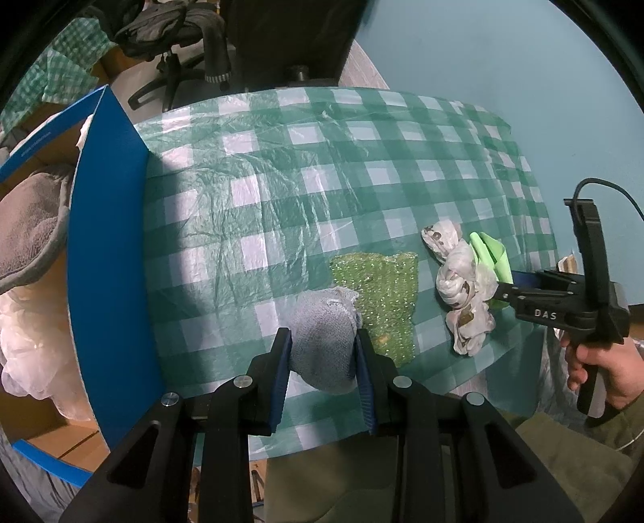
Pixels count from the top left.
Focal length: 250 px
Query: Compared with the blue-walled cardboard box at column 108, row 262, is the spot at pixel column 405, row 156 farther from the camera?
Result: yes
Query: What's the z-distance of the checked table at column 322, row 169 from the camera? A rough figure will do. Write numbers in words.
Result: twenty-three centimetres
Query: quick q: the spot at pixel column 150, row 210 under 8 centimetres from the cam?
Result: no
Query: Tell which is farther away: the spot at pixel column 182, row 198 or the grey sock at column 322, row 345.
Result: the spot at pixel column 182, row 198
